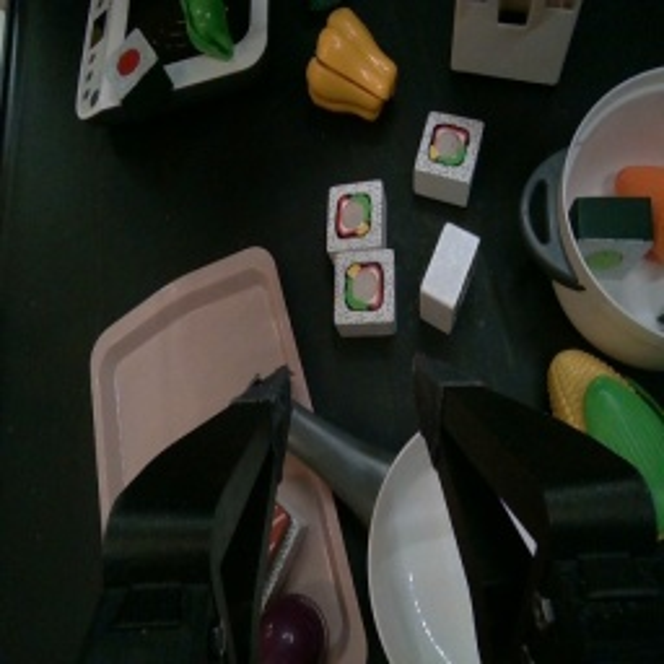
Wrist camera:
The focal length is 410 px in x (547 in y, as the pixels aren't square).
<question>Tell me how far into the scene the white plate at (447, 569) sits, measured from the camera. In cm, please.</question>
<answer>Roughly 22.5 centimeters.</answer>
<question>Work out how far the white plate at (447, 569) is from the white bowl at (416, 561). In cm, please.</question>
<answer>Roughly 1.7 centimeters.</answer>
<question>For this image, is the spot at pixel (162, 377) less than 49 centimeters away from the camera? Answer yes or no.</question>
<answer>Yes.</answer>
<question>Find the distance between the pink tray at (188, 392) and the camera. In cm, please.</question>
<answer>Roughly 28.6 centimeters.</answer>
<question>What depth does the camera see the white bowl at (416, 561) at, in cm?</question>
<answer>Roughly 22.7 centimeters.</answer>
